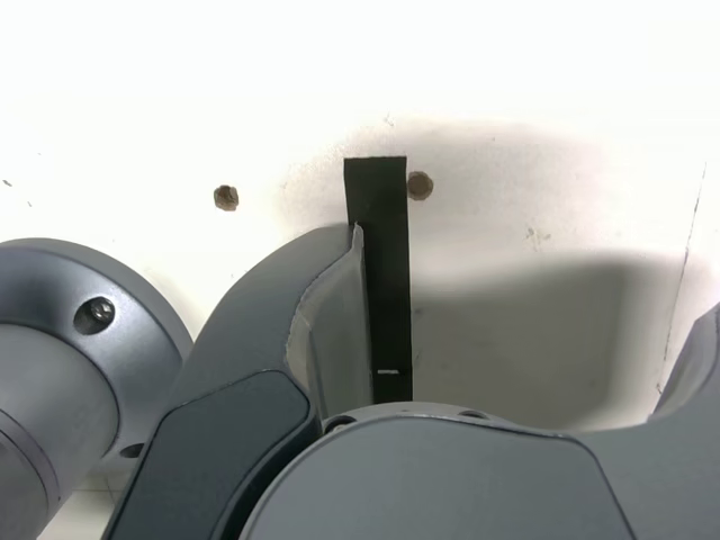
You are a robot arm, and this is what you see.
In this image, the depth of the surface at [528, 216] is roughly 0.14 m.
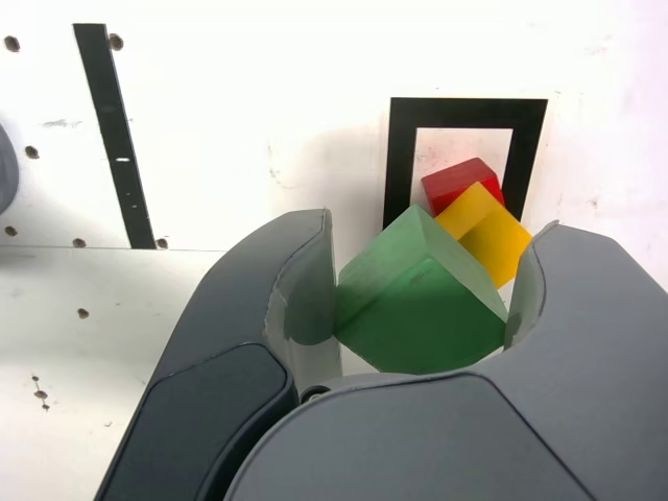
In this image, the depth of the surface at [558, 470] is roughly 0.05 m.
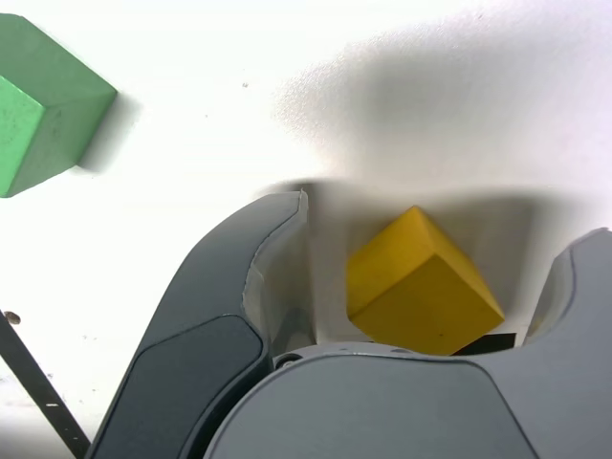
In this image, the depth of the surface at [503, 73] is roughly 0.13 m.
